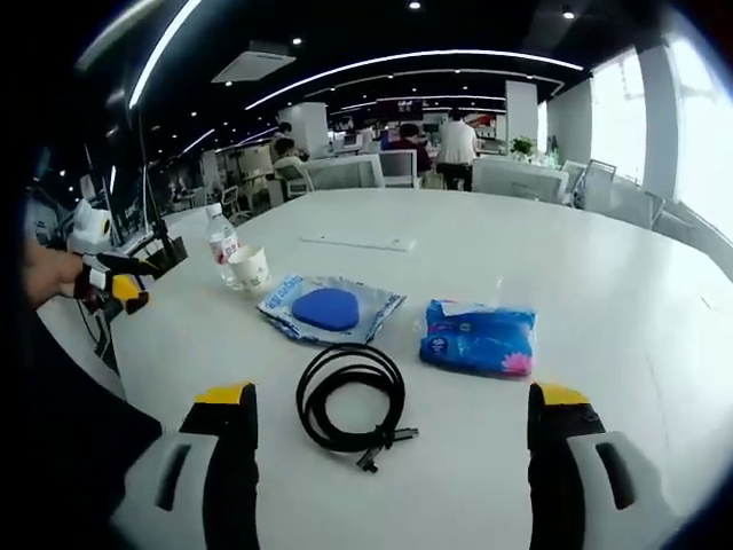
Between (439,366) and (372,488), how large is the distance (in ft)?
0.512

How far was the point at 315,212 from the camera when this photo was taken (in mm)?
844

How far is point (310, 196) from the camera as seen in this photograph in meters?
1.111

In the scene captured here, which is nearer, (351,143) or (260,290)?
(260,290)

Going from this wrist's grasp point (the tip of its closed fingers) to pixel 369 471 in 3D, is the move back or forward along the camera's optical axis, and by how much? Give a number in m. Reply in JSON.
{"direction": "forward", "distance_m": 0.039}

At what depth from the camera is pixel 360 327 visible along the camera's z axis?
32.4 centimetres

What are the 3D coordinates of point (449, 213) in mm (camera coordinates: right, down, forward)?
(190, -202, 709)

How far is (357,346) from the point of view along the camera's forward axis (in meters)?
0.279

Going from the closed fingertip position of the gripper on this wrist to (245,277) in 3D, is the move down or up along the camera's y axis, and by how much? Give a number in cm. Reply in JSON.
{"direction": "up", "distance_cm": 5.9}

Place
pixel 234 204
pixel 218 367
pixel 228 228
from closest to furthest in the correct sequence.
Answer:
1. pixel 218 367
2. pixel 228 228
3. pixel 234 204

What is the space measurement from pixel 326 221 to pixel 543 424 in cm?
75.5

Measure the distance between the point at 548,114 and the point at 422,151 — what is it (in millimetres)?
3416

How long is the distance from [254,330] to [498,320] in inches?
13.59

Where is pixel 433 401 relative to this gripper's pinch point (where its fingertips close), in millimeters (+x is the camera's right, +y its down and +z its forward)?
(36, 71, 99)

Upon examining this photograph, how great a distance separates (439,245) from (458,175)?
225.4 centimetres

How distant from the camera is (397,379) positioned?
0.780ft

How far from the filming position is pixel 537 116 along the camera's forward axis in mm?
3313

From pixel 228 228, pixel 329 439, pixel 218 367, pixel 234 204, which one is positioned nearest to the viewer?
pixel 329 439

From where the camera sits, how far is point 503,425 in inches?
7.43

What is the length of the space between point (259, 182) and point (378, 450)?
5146 millimetres

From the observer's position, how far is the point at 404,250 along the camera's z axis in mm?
517

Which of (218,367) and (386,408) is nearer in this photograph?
(386,408)

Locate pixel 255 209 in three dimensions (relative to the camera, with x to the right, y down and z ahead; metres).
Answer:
(-2.494, -1.342, 4.002)

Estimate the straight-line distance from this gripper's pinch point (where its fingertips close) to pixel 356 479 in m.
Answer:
0.131

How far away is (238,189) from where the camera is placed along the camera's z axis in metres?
3.904

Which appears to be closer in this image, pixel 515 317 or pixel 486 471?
pixel 486 471

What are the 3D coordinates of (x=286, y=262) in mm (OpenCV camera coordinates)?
(-228, -38, 520)
